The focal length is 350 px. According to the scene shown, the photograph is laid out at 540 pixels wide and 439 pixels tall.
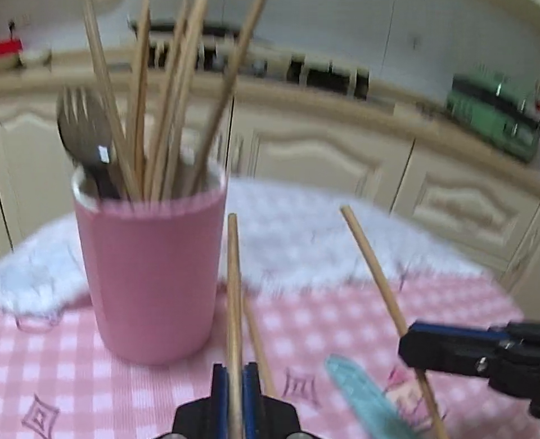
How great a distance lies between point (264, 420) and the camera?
82 millimetres

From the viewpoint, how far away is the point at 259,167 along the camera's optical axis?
0.810 meters

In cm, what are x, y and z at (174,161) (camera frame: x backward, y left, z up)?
(-20.0, 5.6, 3.6)

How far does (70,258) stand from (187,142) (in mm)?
583

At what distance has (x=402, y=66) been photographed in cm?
115.0

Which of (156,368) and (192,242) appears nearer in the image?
(192,242)

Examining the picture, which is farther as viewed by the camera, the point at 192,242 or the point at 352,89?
the point at 352,89

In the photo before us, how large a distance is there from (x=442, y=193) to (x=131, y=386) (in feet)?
2.617

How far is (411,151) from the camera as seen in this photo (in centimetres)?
73.7

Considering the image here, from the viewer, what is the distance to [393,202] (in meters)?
0.805

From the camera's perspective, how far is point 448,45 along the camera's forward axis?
1069 mm

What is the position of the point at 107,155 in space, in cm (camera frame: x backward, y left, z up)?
(-17.6, 8.8, 3.9)

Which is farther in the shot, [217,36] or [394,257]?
[217,36]

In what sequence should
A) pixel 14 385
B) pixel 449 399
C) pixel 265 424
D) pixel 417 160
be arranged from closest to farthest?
pixel 265 424 < pixel 14 385 < pixel 449 399 < pixel 417 160

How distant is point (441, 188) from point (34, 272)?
0.817 meters

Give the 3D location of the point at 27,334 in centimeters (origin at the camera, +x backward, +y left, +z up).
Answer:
(-18.7, 16.7, -7.3)

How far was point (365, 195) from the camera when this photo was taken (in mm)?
807

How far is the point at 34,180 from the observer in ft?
2.964

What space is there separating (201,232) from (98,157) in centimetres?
7.4

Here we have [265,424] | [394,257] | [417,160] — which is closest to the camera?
[265,424]

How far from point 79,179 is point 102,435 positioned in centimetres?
13.9

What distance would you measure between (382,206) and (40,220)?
1042 mm

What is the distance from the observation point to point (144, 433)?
0.151 metres
